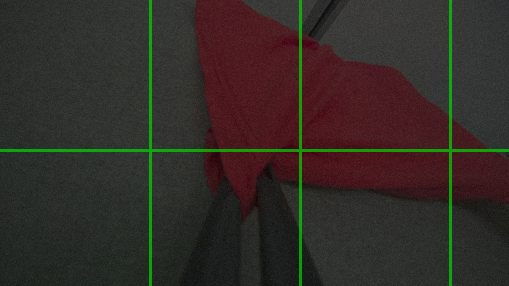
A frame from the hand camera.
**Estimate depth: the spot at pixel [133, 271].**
It's 0.077 metres away.

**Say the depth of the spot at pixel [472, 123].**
The spot at pixel [472, 123] sits about 0.653 metres away.

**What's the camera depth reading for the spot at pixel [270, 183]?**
That's 0.077 metres.

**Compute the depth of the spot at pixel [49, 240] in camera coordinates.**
0.072 metres or so.

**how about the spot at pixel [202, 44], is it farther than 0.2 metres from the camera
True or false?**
False.

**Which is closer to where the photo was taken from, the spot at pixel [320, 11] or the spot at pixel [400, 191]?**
The spot at pixel [400, 191], by the look of it.

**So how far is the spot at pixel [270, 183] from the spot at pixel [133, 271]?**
Looks like 0.067 metres.

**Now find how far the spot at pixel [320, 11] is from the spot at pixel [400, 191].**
My estimate is 0.465 metres.

